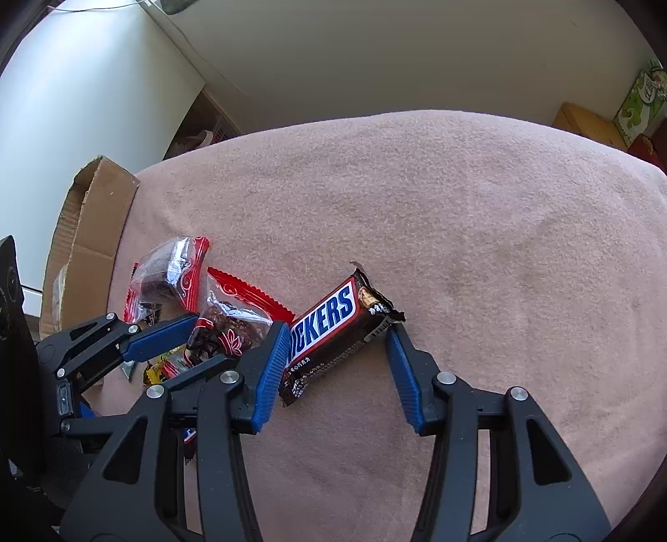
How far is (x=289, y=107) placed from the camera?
1.942ft

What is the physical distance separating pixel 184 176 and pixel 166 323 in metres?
0.143

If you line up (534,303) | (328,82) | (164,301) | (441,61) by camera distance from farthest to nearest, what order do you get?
(328,82), (441,61), (164,301), (534,303)

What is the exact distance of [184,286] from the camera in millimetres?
138

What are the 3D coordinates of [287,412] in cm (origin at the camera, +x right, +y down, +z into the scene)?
(-2.7, 8.3, 12.4)

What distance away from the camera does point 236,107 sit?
23.50 inches

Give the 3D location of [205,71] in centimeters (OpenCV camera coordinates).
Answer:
(-33.7, -50.0, 46.2)

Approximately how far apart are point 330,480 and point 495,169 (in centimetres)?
20.5

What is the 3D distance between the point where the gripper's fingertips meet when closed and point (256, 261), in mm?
67

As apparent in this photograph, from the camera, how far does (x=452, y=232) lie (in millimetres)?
124

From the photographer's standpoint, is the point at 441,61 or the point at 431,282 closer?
the point at 431,282

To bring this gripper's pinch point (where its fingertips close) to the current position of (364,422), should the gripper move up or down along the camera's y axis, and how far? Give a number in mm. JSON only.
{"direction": "down", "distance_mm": 45}

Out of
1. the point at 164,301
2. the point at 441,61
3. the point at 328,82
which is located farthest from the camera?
the point at 328,82

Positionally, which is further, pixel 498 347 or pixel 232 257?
pixel 232 257

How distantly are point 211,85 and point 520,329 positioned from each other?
2.588 ft

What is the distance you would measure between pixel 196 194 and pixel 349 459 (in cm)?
21.9

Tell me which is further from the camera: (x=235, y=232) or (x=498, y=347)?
(x=235, y=232)

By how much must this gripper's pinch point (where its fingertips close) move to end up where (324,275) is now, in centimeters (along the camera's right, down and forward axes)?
(-0.7, -3.0, 0.9)

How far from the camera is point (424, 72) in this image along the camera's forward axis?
0.433 m

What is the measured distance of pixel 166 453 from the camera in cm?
4.4

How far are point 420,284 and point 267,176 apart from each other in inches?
4.88

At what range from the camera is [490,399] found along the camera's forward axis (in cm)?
6.5

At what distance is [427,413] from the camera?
6.3cm

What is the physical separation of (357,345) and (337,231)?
6.4cm

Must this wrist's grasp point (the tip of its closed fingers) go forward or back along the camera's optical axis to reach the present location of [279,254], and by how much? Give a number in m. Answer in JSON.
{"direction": "forward", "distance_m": 0.020}

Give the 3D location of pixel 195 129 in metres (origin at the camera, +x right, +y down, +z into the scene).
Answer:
(-0.429, -0.410, 0.623)

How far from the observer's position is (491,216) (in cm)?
11.9
